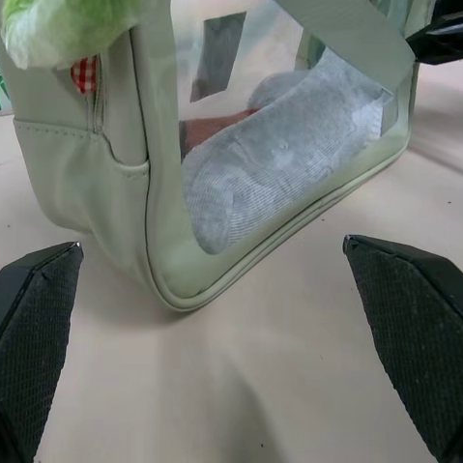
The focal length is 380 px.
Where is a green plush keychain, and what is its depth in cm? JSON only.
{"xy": [52, 33], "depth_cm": 9.0}
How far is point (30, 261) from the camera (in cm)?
8.3
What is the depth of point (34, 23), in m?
0.091
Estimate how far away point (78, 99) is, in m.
0.122
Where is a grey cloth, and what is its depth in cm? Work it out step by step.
Location: (244, 175)
Edge pixels: (253, 115), (309, 189)
Apparent span = sqrt((309 - 253)^2 + (189 - 115)^2) = 93 px
Physical span ≈ 4.9 cm
Depth = focal length * physical span / apparent span = 380 * 4.9 / 93 = 20.0 cm
